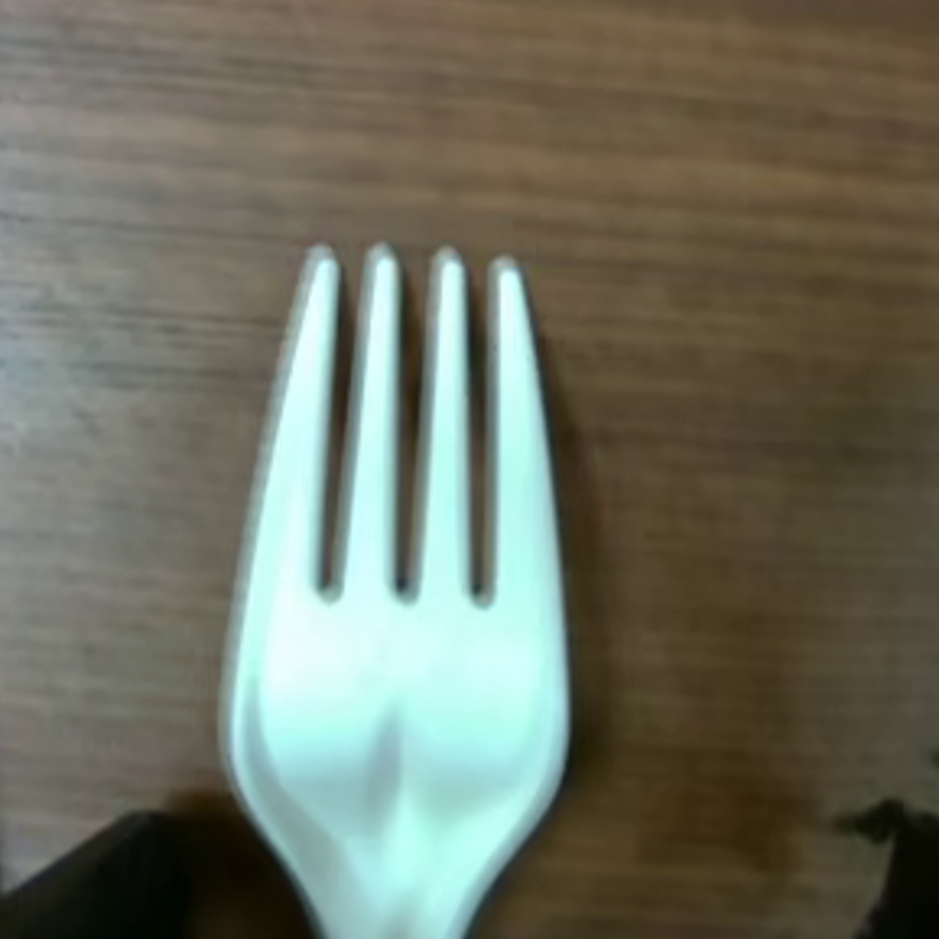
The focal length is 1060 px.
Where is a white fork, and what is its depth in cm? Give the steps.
Location: (398, 687)
Edge pixels: (235, 659), (563, 659)
Size in pixels = 563 − 235 = 328 px
True size ≈ 3.1 cm
Distance = focal length × true size / size in pixels = 1060 × 3.1 / 328 = 10.0 cm
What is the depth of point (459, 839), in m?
0.098
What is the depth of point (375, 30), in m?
0.102
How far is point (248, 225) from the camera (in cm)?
10.1
